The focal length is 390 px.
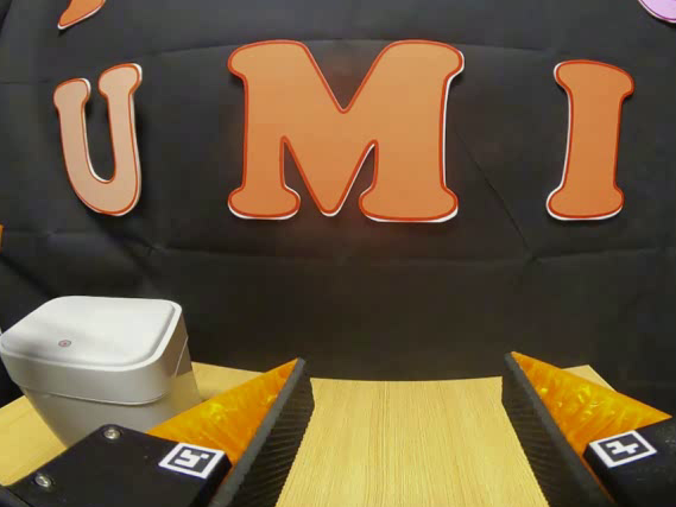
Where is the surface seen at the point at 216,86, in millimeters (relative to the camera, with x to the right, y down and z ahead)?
(-214, -308, 562)

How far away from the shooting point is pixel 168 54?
1.789ft

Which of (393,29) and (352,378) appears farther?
(352,378)

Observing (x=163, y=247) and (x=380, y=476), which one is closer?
(x=380, y=476)

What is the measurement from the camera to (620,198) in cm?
52.3

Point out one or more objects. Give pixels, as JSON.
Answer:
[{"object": "bin", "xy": [99, 363]}]

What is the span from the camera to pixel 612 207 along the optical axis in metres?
0.529

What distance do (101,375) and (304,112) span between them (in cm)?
49.8

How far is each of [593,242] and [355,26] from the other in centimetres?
57.9

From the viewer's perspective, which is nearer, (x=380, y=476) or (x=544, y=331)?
(x=380, y=476)

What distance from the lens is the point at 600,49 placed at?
44.6cm

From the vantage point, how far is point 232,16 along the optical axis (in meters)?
0.516

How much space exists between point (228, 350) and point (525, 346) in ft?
1.856

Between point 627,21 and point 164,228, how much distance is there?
97.2 centimetres

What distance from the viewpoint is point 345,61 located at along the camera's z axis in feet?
1.706

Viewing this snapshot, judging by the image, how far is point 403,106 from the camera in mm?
526

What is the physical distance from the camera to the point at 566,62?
46.4 cm

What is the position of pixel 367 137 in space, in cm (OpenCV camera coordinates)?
(4.3, -19.8, 54.9)
